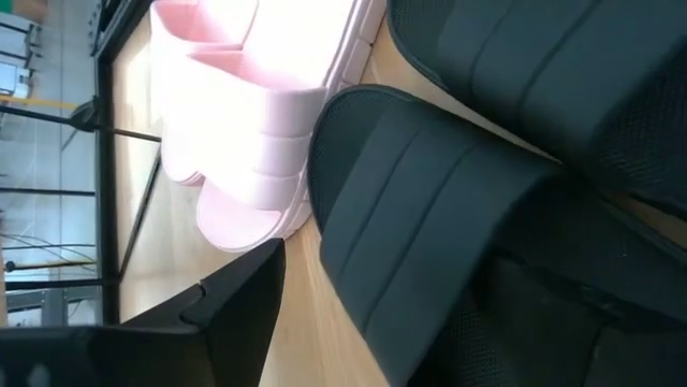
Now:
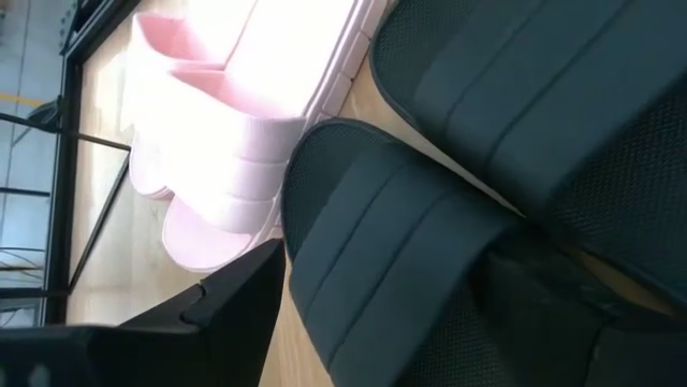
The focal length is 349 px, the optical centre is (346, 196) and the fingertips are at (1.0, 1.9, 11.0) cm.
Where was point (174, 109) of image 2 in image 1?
[196, 91]
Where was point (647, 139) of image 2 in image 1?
out of view
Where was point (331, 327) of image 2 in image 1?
[362, 297]
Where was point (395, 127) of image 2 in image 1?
[419, 88]
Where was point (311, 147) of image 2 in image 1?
[334, 117]
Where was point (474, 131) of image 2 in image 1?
[502, 79]
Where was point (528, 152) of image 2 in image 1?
[563, 93]
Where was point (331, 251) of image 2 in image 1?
[358, 215]
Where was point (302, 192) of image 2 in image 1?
[327, 164]
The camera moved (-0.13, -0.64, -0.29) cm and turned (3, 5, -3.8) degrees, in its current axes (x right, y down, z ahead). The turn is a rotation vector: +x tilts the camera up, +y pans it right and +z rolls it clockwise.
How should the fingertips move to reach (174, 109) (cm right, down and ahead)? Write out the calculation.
In image 1: (196, 91)
Lens distortion: small
Corrected for the turn = (196, 91) rotated by (-3, -5, 3.8) degrees = (168, 96)
Shift in y = 96 - 109 = -13 px
Pixels from centre = 96 - 196 = -100 px
Depth = (focal length × move down - pixels from centre × move ahead) / shift = (349 × (-0.64) - (-100) × (-0.29)) / (-13) = (-223.36 - 29) / (-13) = -252.36 / (-13) = 19.4 cm
Right of the camera = (x - centre x) × depth / focal length = (174 - 346) × 19.4 / 349 = -9.6 cm
Down from the camera = (y - centre y) × depth / focal length = (109 - 196) × 19.4 / 349 = -4.8 cm
From the fingertips = (right, down, depth) - fingertips = (-9.6, -4.8, 19.4) - (1.0, 1.9, 11.0) = (-10.6, -6.7, 8.4) cm
Between the fingers? no
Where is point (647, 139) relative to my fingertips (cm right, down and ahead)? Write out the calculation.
In image 1: out of view, so can't triangulate
Depth ≈ 9.6 cm
Right of the camera ≈ 8.5 cm
Down from the camera ≈ -1.6 cm
From the fingertips = (right, down, depth) - fingertips = (8.5, -1.6, 9.6) - (1.0, 1.9, 11.0) = (7.5, -3.5, -1.4) cm
Between the fingers? no
